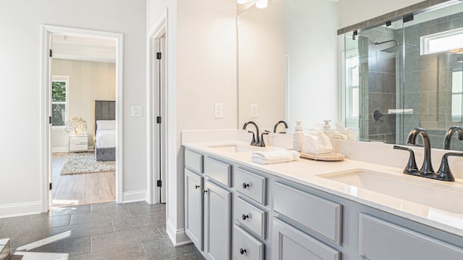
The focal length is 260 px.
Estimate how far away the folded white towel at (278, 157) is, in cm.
143.9
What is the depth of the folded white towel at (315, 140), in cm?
156.7
